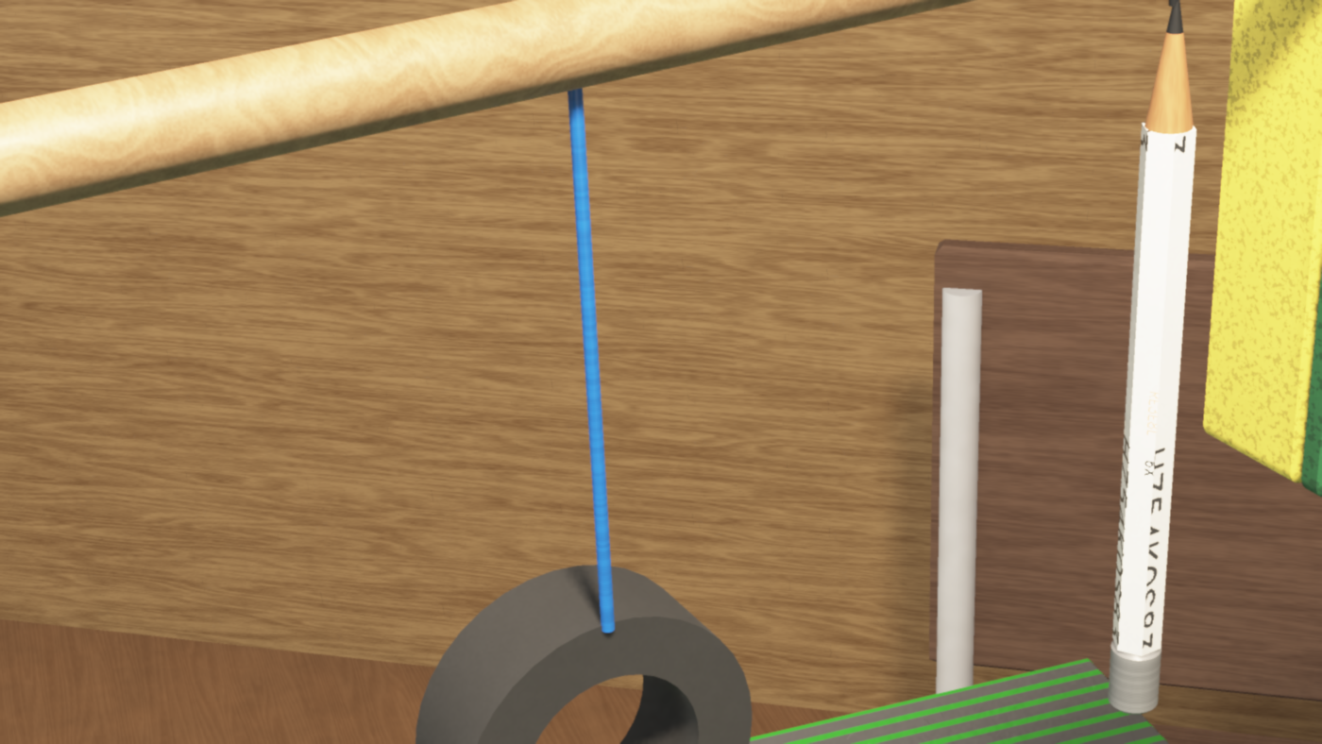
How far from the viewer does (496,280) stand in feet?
7.785

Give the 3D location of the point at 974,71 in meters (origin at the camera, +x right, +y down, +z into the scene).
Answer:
(0.307, -0.294, 2.138)

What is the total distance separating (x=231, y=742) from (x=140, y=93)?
2.318 meters

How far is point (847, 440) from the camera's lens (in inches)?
92.53

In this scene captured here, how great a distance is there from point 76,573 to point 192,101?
2535mm

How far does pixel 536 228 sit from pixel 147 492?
2.076 ft

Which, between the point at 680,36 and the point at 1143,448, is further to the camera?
the point at 1143,448

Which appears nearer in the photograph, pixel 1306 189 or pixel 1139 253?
pixel 1139 253

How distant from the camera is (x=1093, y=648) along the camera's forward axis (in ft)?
5.395

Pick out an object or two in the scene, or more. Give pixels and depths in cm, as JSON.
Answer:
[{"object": "pencil", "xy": [1153, 379], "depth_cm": 38.0}]

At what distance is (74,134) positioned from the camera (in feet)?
0.863

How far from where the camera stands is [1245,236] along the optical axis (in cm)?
42.2

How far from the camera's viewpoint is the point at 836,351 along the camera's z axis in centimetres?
230.8

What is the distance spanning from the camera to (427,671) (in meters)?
2.615

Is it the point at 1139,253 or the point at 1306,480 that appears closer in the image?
the point at 1139,253

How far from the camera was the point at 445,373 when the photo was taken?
2440mm

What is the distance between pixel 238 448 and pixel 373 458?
169 millimetres

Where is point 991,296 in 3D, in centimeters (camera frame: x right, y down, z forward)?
(23.2, -5.3, 154.1)
